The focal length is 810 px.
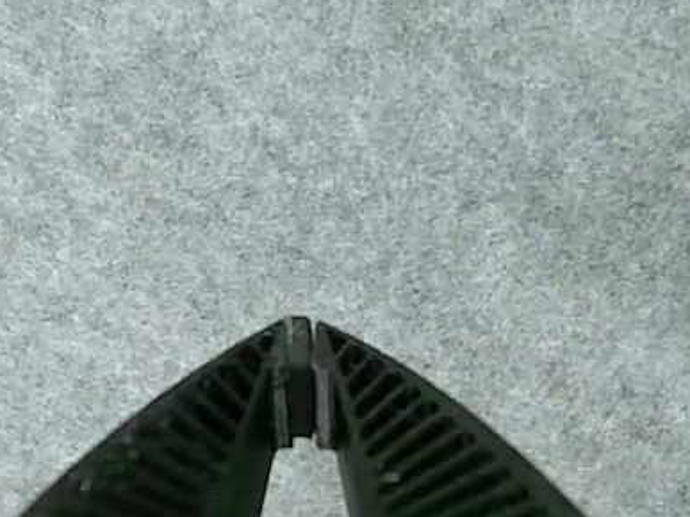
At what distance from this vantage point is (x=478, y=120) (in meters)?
0.239

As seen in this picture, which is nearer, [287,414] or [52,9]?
[287,414]

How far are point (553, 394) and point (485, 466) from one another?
0.171 m

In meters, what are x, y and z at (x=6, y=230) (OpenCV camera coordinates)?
(-0.109, -0.009, 0.262)

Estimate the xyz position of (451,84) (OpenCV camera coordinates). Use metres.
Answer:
(0.032, -0.051, 0.237)

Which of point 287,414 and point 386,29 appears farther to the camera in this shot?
point 386,29

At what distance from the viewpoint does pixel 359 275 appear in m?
0.254

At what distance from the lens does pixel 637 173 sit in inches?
9.41

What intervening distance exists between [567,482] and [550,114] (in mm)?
117

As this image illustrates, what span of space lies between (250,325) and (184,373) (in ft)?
0.093

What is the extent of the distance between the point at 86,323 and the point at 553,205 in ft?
0.503

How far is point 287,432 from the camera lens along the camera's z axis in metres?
0.121

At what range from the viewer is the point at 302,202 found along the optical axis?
250mm

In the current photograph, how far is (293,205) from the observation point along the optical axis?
251 mm

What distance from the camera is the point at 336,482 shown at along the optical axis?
0.271 meters

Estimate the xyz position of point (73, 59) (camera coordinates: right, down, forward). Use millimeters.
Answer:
(-83, -61, 246)

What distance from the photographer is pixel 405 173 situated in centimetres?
24.5

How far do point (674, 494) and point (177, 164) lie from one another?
188 millimetres

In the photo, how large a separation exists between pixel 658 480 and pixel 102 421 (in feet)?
0.594

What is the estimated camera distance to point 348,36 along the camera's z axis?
0.777 feet

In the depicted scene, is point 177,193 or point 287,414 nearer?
point 287,414
